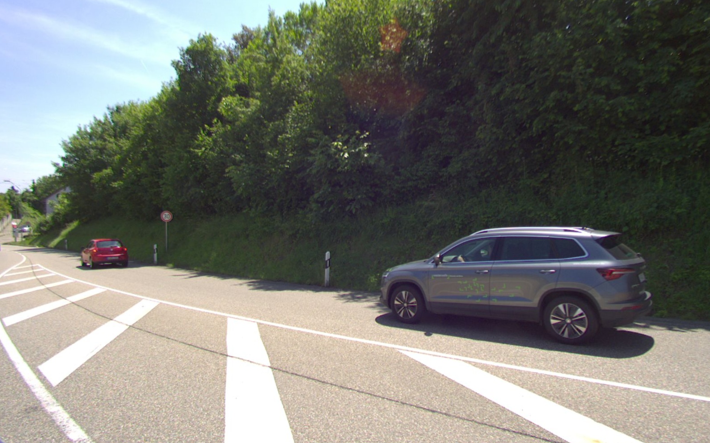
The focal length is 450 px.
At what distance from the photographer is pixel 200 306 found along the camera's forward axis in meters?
10.6

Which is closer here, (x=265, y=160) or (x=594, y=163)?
(x=594, y=163)

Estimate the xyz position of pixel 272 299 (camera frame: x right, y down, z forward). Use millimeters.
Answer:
(-2196, 1999, 11744)

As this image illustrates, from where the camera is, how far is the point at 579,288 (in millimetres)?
6036

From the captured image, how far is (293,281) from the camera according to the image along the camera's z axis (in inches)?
589

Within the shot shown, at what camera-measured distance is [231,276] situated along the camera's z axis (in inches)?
717

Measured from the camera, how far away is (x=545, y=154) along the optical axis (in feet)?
40.0

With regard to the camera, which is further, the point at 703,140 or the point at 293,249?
the point at 293,249

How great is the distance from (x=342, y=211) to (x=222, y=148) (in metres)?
10.7

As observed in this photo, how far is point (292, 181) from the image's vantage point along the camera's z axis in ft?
62.8

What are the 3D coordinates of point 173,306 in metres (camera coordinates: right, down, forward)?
(-4.35, 1.99, 10.62)

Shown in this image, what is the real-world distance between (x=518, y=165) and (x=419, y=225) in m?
3.31

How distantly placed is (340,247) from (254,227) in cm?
740

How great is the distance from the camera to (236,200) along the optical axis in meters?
22.9

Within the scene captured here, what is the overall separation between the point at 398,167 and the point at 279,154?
5.91m

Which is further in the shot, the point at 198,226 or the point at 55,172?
the point at 55,172

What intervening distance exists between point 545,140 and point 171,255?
21135 mm

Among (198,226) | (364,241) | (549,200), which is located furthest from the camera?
(198,226)

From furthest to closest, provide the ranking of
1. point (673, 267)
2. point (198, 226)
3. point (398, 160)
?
point (198, 226)
point (398, 160)
point (673, 267)

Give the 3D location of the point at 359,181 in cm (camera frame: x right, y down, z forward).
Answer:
(13, -138, 1594)

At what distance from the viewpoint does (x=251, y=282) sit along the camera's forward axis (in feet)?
53.6

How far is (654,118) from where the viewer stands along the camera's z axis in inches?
413

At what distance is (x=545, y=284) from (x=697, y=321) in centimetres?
172
